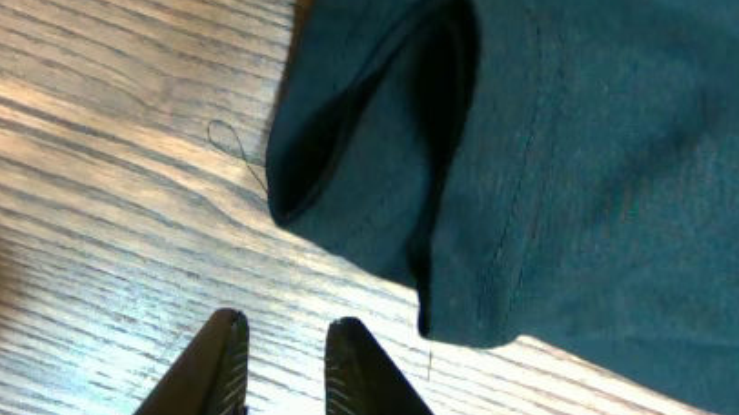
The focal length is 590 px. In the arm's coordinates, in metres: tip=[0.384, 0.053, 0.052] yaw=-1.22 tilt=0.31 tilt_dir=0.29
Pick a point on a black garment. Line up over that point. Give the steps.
Black garment: pixel (570, 141)
Spot straight below the gripper: (283, 230)
Offset right in the image: about 0.072 m
Offset up in the image: about 0.024 m
Image right, in the arm's axes = (cos(yaw), sin(yaw)) = (cos(-1.22), sin(-1.22)) = (0.344, -0.939)
Image up, in the arm's axes = (-sin(yaw), cos(yaw)) = (0.939, 0.344)
Move = offset right * image right + offset up * image up = 0.072 * (0.344, -0.939) + 0.024 * (0.939, 0.344) = (0.047, -0.059) m
New position = tip + move = (0.384, 0.053) + (0.047, -0.059) = (0.431, -0.006) m
Length of the move = sqrt(0.047^2 + (-0.059)^2) = 0.075 m
Lined up already (within 0.02 m)? 0.075 >= 0.02, so no
